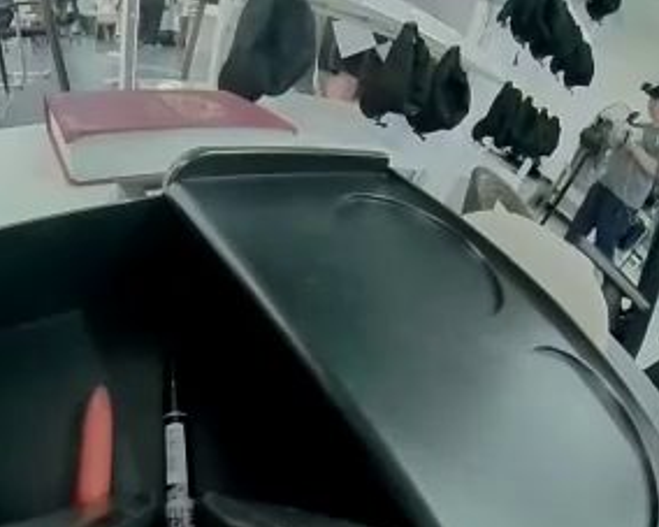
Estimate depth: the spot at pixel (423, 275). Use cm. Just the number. 14.5
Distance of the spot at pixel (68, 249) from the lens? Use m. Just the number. 0.115
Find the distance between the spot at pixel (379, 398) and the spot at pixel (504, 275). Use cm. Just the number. 11.2
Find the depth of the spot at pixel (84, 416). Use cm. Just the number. 10.1
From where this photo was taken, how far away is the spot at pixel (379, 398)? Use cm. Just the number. 8.9
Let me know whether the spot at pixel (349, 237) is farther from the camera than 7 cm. yes
